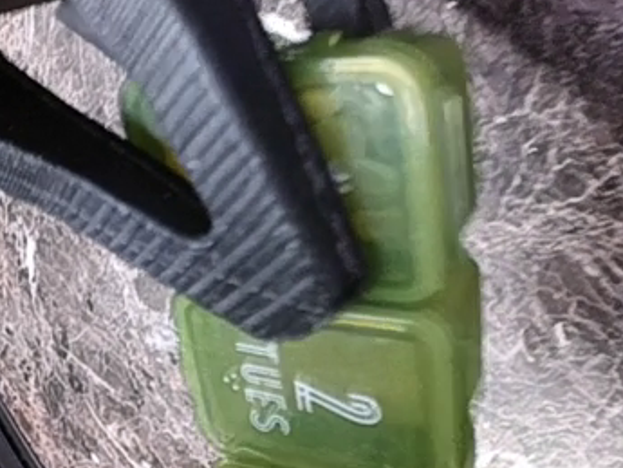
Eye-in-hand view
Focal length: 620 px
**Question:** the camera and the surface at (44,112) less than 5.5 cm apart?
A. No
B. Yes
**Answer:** A.

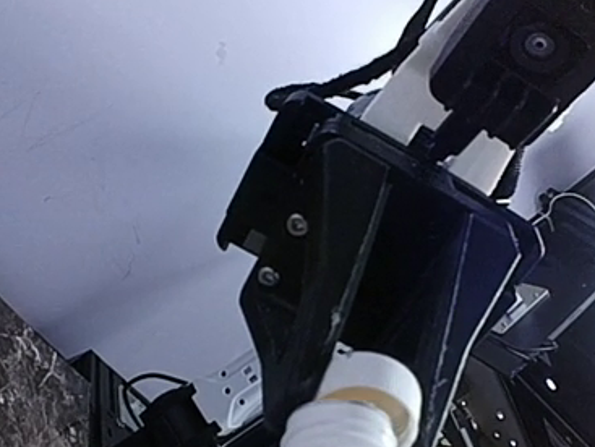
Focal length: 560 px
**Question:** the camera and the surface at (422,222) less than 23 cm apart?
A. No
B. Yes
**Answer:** B.

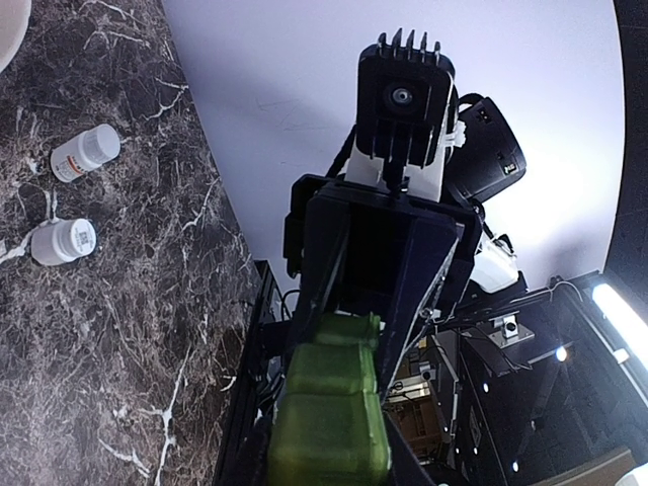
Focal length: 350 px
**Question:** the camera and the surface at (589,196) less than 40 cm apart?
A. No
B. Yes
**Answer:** A.

